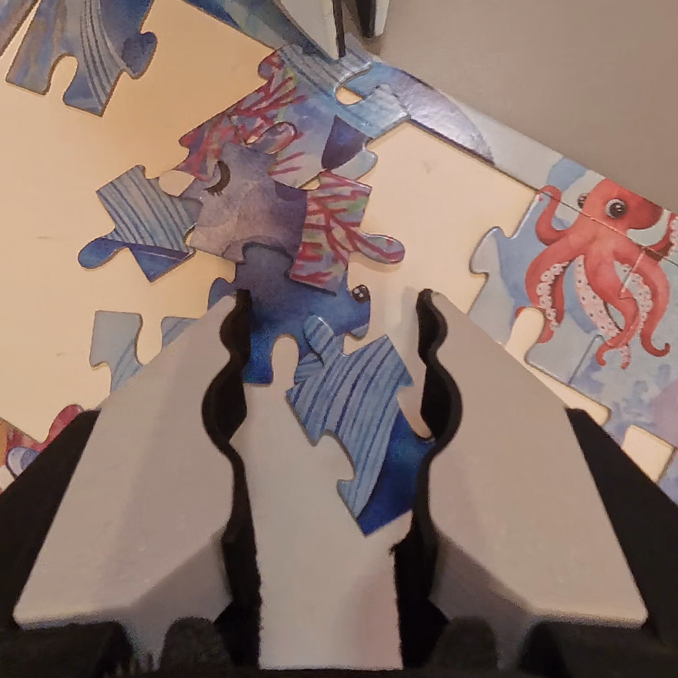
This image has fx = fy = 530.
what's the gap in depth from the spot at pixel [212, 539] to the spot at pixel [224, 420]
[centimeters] The spot at pixel [224, 420] is farther by 3.1cm.
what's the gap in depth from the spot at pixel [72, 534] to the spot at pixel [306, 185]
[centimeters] The spot at pixel [306, 185] is farther by 9.4cm.
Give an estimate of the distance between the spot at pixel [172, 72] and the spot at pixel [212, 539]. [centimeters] Around 15.4cm.
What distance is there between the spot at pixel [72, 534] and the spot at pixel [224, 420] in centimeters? Roughly 3.5cm.
